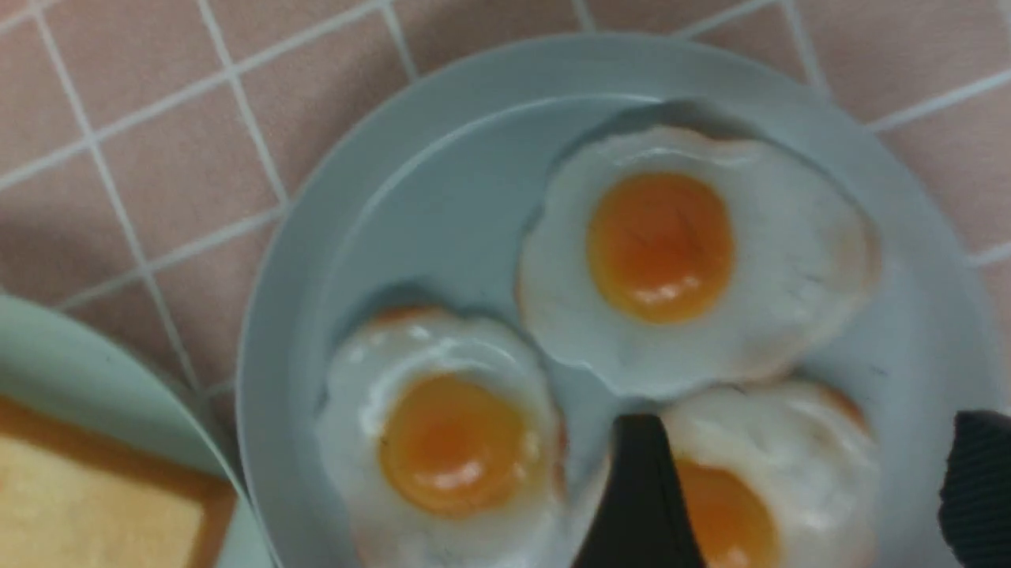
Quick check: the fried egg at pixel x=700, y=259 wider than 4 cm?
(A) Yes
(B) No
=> (A) Yes
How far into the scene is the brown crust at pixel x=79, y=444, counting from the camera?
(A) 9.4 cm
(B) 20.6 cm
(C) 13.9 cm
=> (B) 20.6 cm
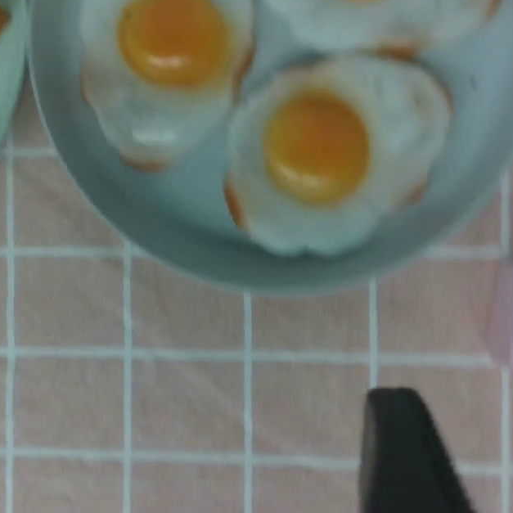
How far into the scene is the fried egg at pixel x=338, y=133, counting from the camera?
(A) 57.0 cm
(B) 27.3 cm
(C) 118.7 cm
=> (B) 27.3 cm
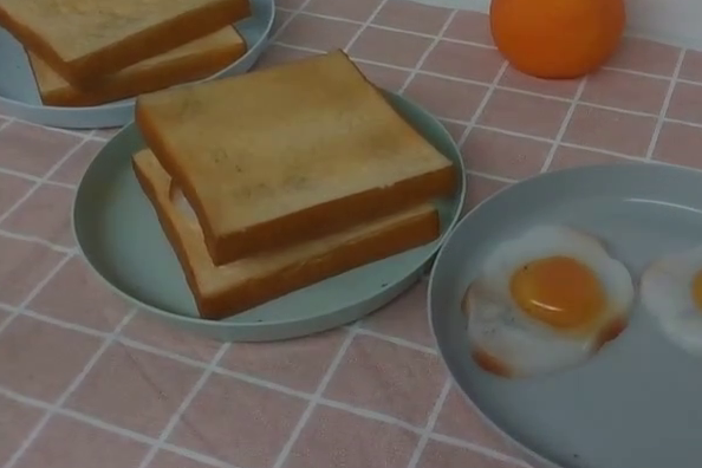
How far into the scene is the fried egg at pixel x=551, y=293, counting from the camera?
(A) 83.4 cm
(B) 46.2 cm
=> (B) 46.2 cm
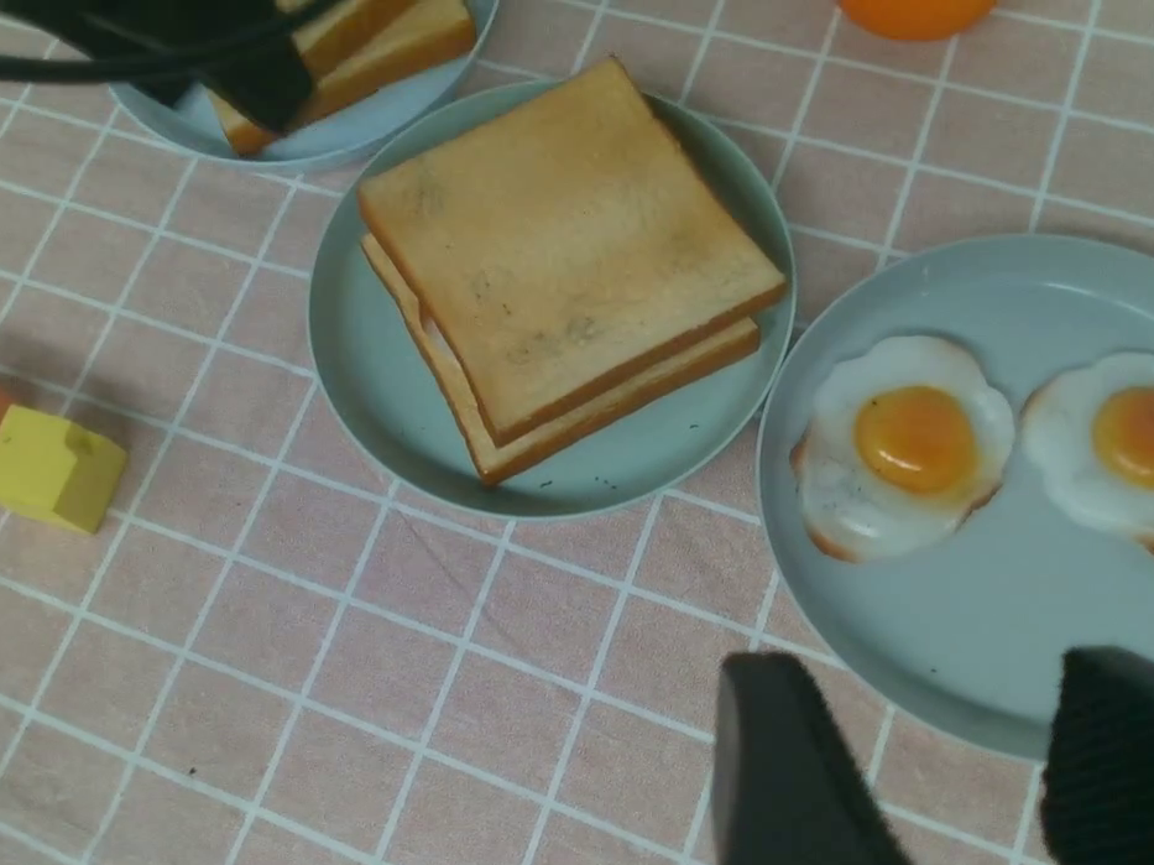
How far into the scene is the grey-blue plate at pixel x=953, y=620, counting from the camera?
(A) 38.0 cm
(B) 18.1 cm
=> (A) 38.0 cm
